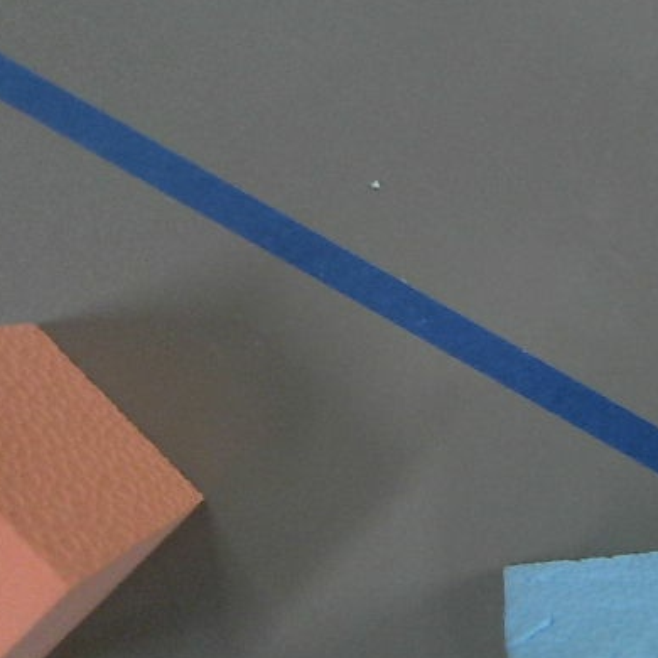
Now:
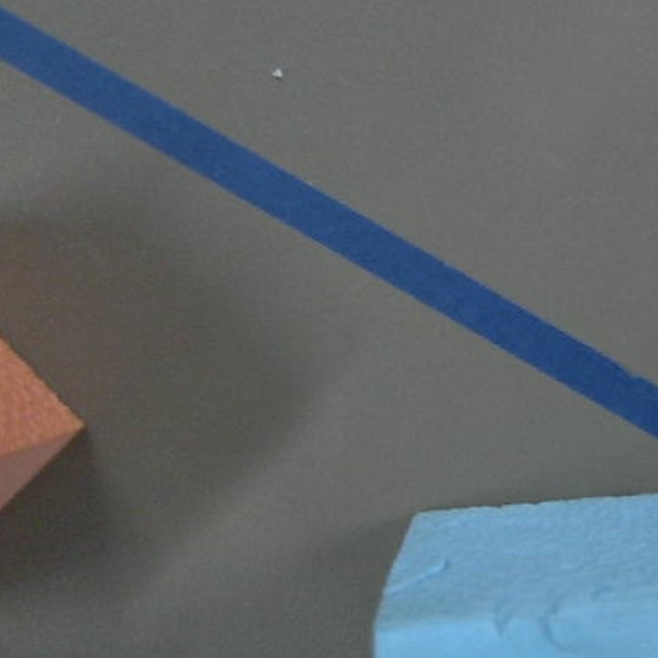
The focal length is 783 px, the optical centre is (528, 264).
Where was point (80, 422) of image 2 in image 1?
[200, 495]
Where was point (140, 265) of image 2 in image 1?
[254, 354]
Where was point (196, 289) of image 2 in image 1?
[304, 375]
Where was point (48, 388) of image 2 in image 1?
[172, 465]
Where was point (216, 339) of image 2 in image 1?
[322, 419]
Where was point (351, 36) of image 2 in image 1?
[439, 151]
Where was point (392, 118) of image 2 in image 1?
[476, 223]
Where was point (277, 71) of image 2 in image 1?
[375, 183]
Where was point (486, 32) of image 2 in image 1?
[558, 147]
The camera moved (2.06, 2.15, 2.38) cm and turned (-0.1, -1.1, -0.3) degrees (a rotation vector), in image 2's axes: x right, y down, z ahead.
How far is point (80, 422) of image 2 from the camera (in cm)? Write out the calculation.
Same point in image 1: (200, 495)
Lens distortion: small
Without the rotation = (200, 495) rotated by (0.1, 1.1, 0.3) degrees = (217, 490)
Disparity in x = 217 - 80 = 137 px
Pixels from centre = 217 - 528 = -311 px
Depth = (focal length · move right - pixels from centre · move ahead) / disparity = (783 · 2.06 - (-311) · 2.38) / 137 = (1612.98 - (-740.18)) / 137 = 2353.16 / 137 = 17.2 cm
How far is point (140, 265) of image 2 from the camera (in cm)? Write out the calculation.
Same point in image 1: (254, 354)
Lens distortion: small
Without the rotation = (254, 354) rotated by (0.1, 1.1, 0.3) degrees = (270, 351)
Disparity in x = 270 - 140 = 130 px
Pixels from centre = 270 - 528 = -258 px
Depth = (focal length · move right - pixels from centre · move ahead) / disparity = (783 · 2.06 - (-258) · 2.38) / 130 = (1612.98 - (-614.04)) / 130 = 2227.02 / 130 = 17.1 cm
